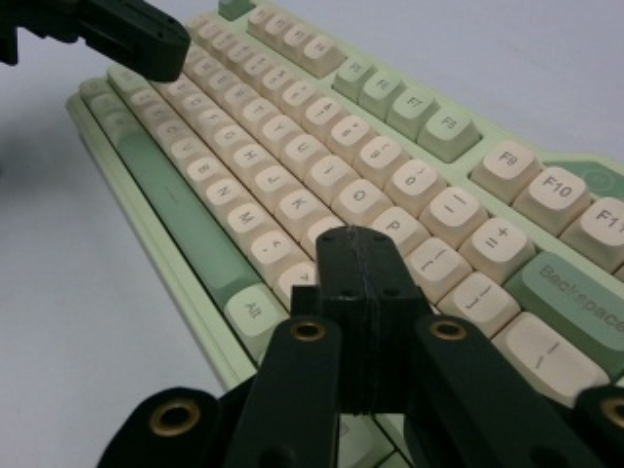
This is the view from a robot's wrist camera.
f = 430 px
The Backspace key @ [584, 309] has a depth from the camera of 11.7 cm.
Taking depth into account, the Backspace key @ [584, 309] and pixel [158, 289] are 16.1 cm apart.
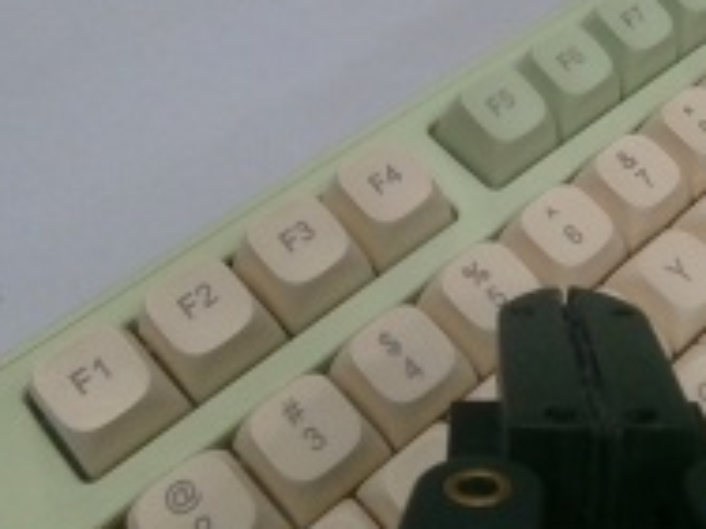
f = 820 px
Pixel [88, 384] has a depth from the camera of 12.7 cm.
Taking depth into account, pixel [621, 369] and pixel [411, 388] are 5.2 cm apart.
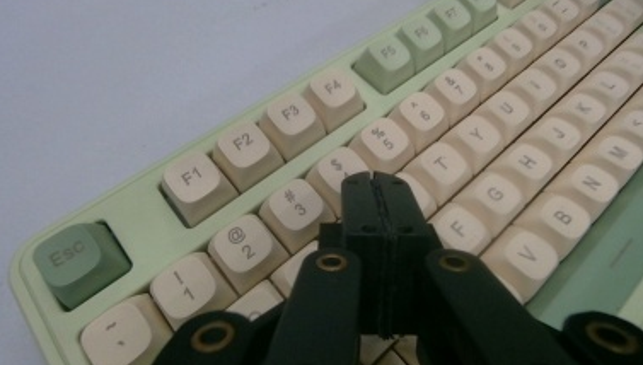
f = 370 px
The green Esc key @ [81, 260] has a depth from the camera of 10.1 cm.
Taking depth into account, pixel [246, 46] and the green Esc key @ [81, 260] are 14.1 cm apart.
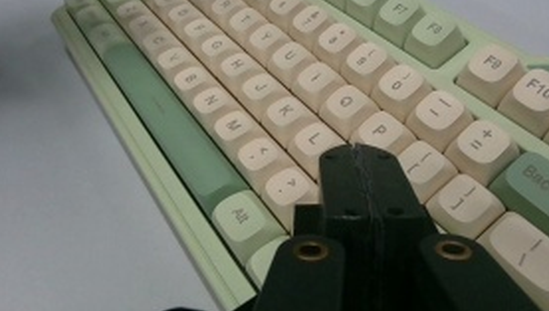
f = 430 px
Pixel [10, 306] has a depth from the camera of 18.2 cm.
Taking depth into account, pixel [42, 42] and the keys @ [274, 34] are 18.6 cm apart.
